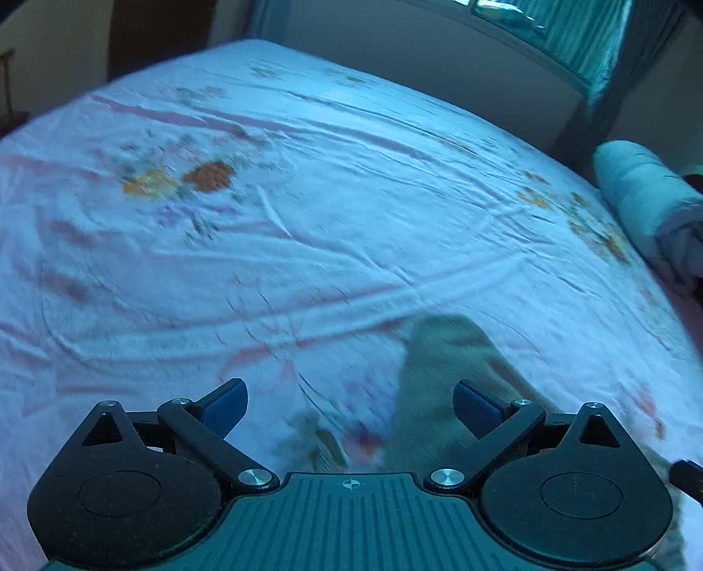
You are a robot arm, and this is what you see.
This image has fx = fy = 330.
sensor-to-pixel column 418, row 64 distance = 122 cm
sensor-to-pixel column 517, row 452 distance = 7 cm
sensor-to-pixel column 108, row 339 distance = 17 cm
